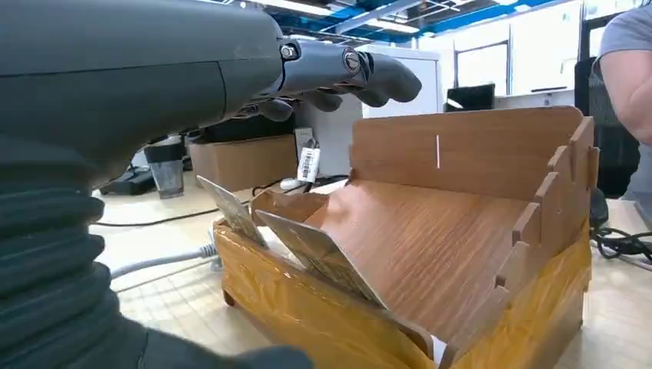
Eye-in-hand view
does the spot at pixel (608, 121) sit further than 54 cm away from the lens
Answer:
Yes
